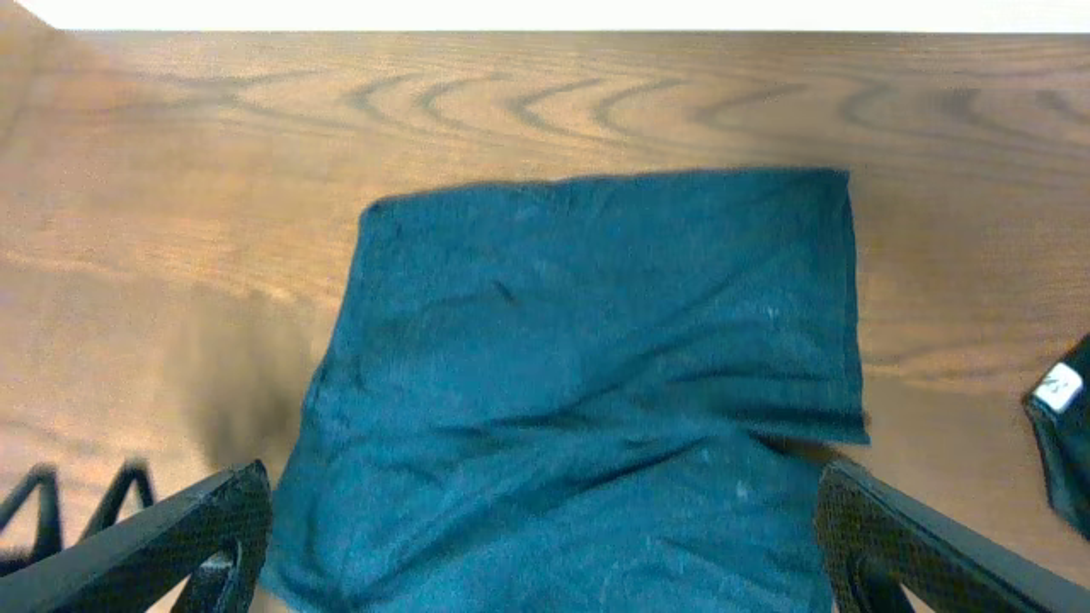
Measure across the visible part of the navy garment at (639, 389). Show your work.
Physical size ≈ 51.6 cm
Opposite edges: (311, 389), (861, 390)
Size in pixels = sqrt((861 - 311)^2 + (390 - 389)^2) = 550 px
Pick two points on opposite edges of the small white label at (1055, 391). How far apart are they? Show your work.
Physical size ≈ 3.6 cm
Opposite edges: (1046, 405), (1073, 369)
Size in pixels = sqrt((1073 - 1046)^2 + (405 - 369)^2) = 45 px
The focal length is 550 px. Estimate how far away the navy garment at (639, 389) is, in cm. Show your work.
Distance = focal length * physical size / size in pixels = 550 * 51.6 / 550 = 51.6 cm
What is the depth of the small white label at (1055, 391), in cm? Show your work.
Distance = focal length * physical size / size in pixels = 550 * 3.6 / 45 = 44.0 cm
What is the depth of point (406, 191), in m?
0.61
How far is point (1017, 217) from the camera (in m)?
0.48
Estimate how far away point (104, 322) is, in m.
0.65
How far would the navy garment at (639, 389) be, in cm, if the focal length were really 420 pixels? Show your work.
Distance = focal length * physical size / size in pixels = 420 * 51.6 / 550 = 39.4 cm
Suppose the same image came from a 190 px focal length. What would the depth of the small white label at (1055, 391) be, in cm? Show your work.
Distance = focal length * physical size / size in pixels = 190 * 3.6 / 45 = 15.2 cm
